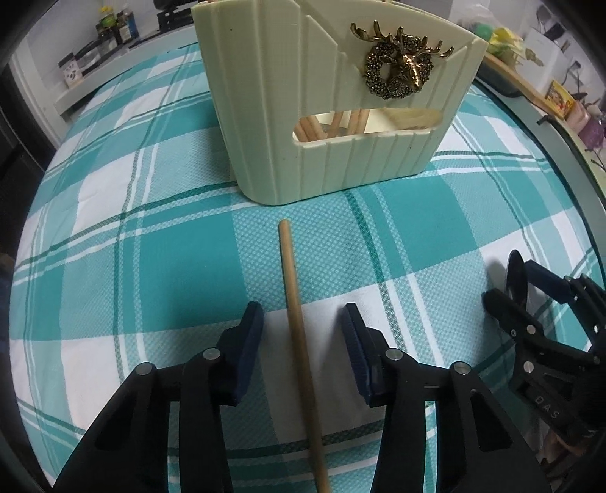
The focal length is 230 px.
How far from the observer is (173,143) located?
18.3 cm

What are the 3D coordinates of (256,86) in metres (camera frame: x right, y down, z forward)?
(-0.017, -0.064, 0.073)

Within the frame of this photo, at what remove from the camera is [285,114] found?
0.292 ft

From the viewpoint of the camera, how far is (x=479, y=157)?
18.4 cm

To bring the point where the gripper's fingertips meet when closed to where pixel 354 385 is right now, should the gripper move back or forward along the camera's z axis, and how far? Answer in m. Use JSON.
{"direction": "back", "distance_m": 0.024}

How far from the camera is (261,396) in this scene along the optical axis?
10.5 cm

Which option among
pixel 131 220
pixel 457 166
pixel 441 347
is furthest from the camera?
pixel 457 166

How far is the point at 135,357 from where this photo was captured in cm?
10.8

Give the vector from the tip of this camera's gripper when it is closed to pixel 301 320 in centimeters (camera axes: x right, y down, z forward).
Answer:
(0.1, 0.2, -1.1)

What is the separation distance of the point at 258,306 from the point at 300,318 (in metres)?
0.023

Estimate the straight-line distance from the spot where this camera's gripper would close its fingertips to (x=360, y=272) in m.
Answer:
0.042

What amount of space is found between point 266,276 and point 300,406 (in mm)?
75

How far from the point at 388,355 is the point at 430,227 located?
108mm

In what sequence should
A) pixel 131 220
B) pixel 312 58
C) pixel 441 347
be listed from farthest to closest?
pixel 131 220, pixel 441 347, pixel 312 58

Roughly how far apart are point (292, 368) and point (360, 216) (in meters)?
0.101

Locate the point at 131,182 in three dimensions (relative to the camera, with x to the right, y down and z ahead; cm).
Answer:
(-15.2, -6.2, 16.5)

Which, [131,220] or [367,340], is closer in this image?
[367,340]

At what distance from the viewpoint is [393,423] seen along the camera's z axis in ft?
0.154

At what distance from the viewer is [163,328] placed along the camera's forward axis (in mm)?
117

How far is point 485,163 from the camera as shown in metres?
0.181

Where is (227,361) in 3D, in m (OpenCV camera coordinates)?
(-0.026, 0.040, 0.075)

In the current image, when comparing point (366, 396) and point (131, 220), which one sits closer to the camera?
point (366, 396)

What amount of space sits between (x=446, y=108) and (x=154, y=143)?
0.828 feet

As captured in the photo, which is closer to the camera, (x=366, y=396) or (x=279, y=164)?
(x=366, y=396)

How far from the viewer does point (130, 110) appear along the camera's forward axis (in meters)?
0.226

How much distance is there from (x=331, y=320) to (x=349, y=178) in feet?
0.293

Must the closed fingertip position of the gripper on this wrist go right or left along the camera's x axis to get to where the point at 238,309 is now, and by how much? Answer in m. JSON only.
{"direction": "left", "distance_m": 0.034}
